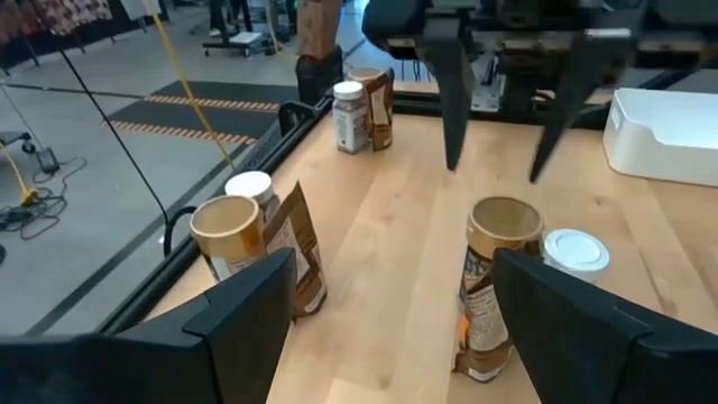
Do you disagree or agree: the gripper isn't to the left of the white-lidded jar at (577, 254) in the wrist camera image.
Disagree
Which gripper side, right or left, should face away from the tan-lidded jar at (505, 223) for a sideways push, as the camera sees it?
Left
